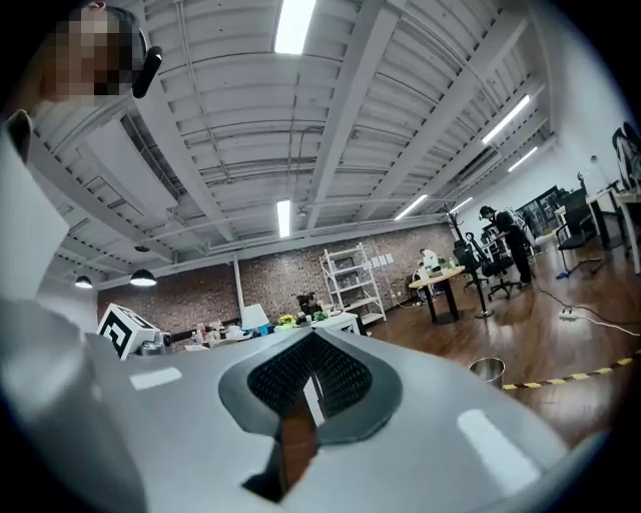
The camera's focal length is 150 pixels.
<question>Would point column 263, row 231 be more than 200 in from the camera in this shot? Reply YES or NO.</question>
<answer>NO.</answer>
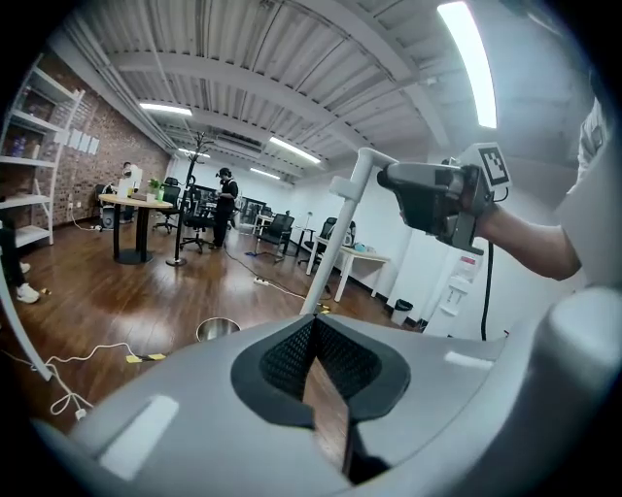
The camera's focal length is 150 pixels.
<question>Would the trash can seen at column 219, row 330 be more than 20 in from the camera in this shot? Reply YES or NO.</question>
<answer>YES.</answer>
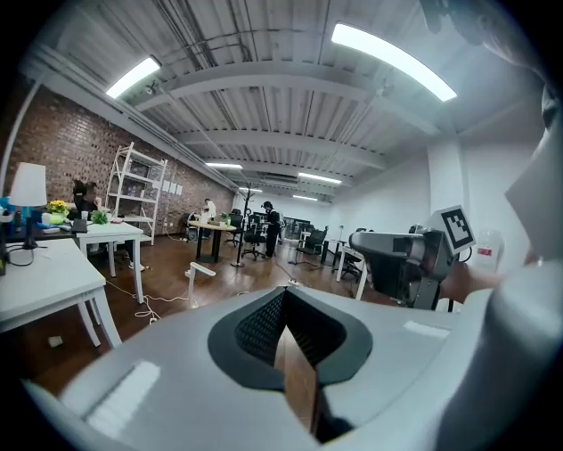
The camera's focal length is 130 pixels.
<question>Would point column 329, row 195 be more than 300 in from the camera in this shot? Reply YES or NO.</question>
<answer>NO.</answer>
